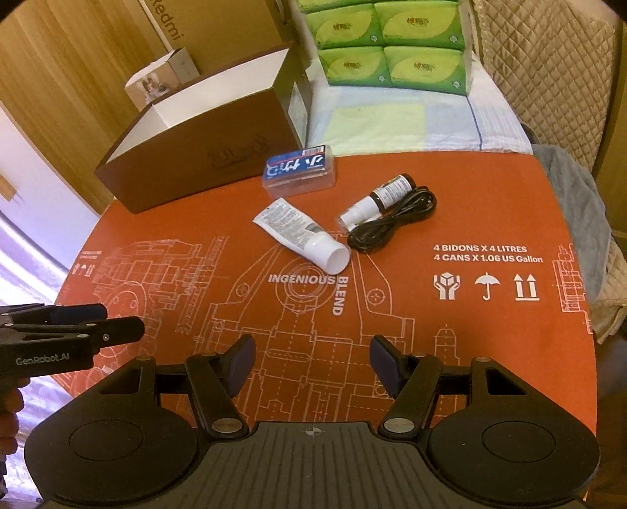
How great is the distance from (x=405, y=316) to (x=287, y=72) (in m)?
0.35

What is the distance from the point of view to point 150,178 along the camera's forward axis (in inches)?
15.25

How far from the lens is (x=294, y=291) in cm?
27.0

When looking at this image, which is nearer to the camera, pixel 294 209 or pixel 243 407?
pixel 243 407

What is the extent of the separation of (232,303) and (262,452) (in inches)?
9.61

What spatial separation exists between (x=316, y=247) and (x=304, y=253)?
15 millimetres

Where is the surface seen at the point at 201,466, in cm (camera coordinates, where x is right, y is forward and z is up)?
(-2.1, 4.3, -3.7)

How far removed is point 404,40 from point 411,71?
5.8 cm

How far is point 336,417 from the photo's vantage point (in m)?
0.20

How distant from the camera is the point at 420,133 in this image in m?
0.34

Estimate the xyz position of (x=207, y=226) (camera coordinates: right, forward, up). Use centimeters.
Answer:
(-13.9, 36.6, 5.9)

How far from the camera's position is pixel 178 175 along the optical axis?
0.39m

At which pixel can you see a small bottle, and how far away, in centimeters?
(378, 200), 27.2 centimeters

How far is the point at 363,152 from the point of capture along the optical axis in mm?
352

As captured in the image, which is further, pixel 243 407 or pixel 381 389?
pixel 243 407

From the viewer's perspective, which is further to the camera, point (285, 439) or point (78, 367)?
point (78, 367)

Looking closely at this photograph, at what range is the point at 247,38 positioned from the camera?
1.606ft

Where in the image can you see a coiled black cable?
(395, 221)

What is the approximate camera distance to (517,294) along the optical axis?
199mm
